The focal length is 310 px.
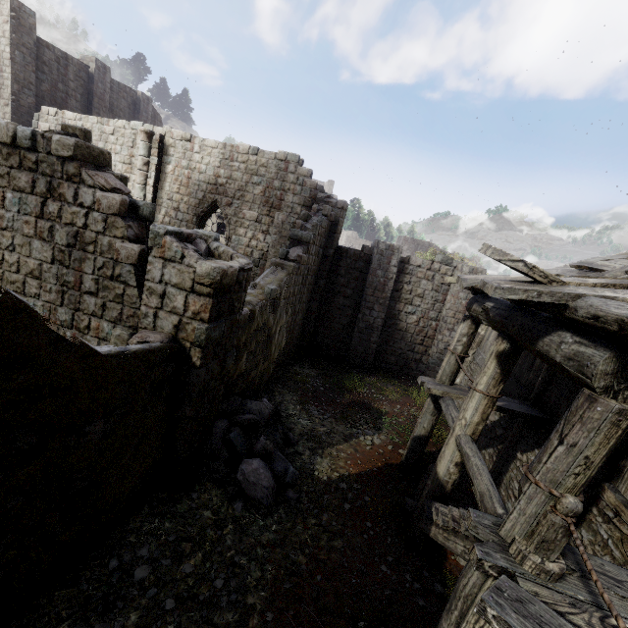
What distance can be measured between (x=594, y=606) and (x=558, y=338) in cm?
252

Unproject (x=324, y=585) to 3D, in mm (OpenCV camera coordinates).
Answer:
(162, 4270, 4941)

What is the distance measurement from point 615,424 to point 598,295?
1328 millimetres

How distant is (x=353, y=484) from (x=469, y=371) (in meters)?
7.25

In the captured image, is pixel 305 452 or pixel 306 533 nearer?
pixel 306 533

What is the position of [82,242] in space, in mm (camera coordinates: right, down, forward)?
(-4487, -1382, 6098)

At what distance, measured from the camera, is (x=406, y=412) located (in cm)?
1198

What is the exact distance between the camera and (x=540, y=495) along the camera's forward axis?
123 inches

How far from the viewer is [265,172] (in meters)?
14.7

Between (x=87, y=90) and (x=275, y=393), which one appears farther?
(x=87, y=90)

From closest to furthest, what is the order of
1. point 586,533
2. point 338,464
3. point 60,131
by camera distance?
point 586,533 < point 60,131 < point 338,464

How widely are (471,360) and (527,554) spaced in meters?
10.1

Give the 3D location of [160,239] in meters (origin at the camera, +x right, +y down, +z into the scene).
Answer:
(-2.60, -1.26, 5.32)

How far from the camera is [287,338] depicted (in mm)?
12828

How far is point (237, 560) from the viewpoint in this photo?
16.4 feet

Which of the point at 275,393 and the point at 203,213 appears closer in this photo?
the point at 275,393

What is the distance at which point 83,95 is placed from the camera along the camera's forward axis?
70.5 feet

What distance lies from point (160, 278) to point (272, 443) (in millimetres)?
4870

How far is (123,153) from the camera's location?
16312mm

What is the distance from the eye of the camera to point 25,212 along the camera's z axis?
6.29 metres

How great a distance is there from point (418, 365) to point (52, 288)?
15.4 m

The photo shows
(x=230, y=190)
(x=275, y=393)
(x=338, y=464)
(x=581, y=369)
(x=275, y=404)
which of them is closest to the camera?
(x=581, y=369)

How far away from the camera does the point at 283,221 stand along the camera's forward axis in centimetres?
1484
